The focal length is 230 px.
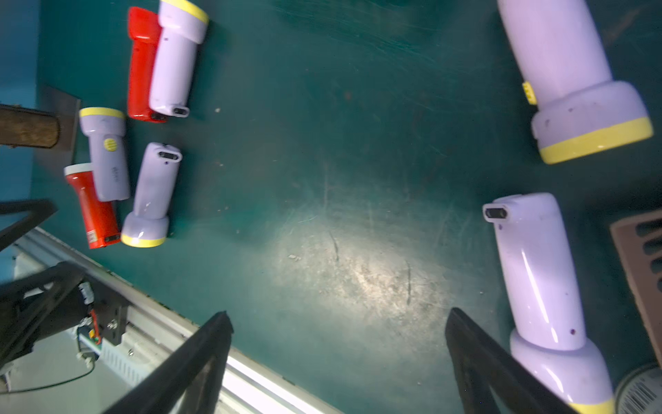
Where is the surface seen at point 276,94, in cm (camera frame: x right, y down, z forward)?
(-5.7, -10.7, 25.1)

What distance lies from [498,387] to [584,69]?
0.169m

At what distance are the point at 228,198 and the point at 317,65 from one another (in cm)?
17.2

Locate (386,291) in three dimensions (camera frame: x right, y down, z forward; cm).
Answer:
(5.3, 7.7, 21.3)

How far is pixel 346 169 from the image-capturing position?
22.4 centimetres

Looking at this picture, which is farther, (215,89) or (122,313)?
(122,313)

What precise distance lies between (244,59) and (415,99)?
19.6cm

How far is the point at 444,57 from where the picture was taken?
191 mm

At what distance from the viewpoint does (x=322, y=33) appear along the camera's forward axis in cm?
23.0

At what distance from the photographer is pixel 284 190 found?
0.250 metres

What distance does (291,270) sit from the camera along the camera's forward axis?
0.249m

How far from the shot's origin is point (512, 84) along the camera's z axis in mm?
175

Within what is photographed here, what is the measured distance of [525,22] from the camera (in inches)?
5.83

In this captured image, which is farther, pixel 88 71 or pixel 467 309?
pixel 88 71

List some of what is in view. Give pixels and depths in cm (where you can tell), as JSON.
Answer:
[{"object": "brown scoop", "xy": [641, 273]}, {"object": "white-ringed red flashlight", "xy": [91, 204], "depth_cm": 32.9}]

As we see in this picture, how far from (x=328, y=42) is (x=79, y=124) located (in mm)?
457

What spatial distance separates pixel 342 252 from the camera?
8.95 inches
